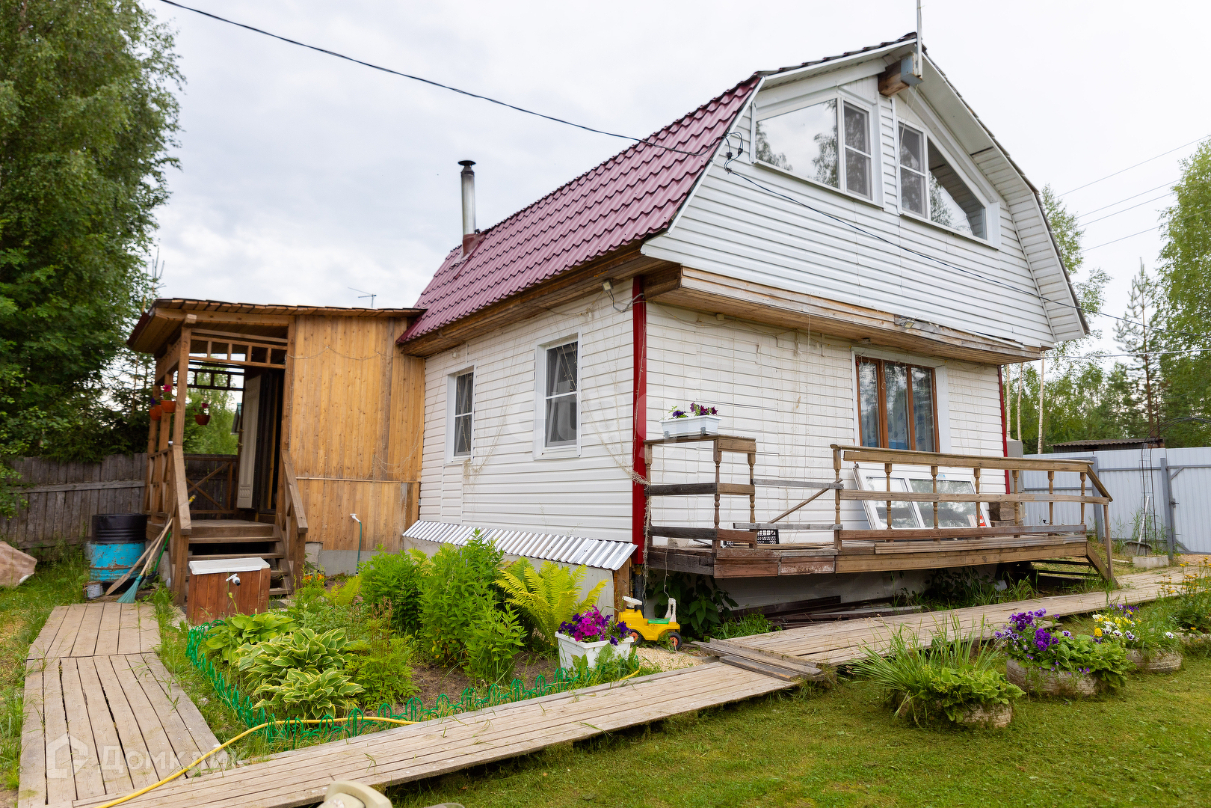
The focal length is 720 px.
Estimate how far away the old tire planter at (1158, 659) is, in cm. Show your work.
Endpoints: (1126, 658), (1182, 660)
Actual size ≈ 41.0 cm
Size in pixels = sqrt((1182 - 1126)^2 + (660 - 658)^2) = 56 px
Distance from the camera = focal length * actual size / size in pixels = 720 * 41.0 / 56 = 527.1 cm
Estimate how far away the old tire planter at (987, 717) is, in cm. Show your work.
Endpoints: (963, 716), (1012, 716)
Actual size ≈ 27.5 cm
Size in pixels = 1012 - 963 = 49 px
Distance from the camera = focal length * actual size / size in pixels = 720 * 27.5 / 49 = 404.1 cm
